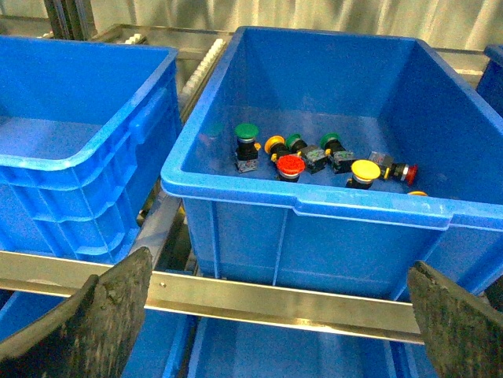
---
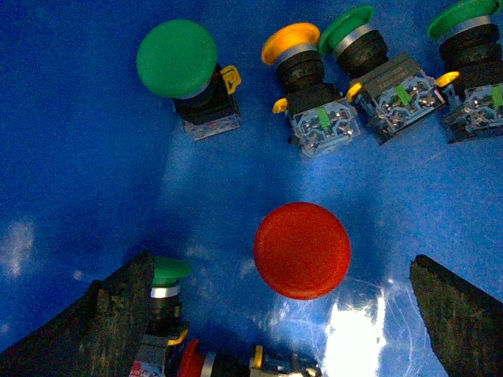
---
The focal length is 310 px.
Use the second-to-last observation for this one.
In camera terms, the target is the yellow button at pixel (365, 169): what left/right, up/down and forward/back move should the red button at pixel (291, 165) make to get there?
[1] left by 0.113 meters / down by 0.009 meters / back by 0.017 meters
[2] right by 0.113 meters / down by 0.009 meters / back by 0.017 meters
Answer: 2
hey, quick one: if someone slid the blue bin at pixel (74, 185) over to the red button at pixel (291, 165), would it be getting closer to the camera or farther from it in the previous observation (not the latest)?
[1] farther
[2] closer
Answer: 1
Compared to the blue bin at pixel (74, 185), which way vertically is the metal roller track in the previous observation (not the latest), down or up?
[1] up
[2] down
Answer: 2
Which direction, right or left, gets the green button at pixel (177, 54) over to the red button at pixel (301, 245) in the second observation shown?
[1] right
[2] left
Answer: 1
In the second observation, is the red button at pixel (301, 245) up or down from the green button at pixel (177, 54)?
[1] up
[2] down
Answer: 2
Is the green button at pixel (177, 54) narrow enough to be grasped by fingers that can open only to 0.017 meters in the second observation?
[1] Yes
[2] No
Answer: 2
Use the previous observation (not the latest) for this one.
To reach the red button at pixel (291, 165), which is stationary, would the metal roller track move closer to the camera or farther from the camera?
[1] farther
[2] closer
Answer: 1
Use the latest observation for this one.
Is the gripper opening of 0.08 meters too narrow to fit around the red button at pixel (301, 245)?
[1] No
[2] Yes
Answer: 1
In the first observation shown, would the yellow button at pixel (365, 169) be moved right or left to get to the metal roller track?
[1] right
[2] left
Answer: 2
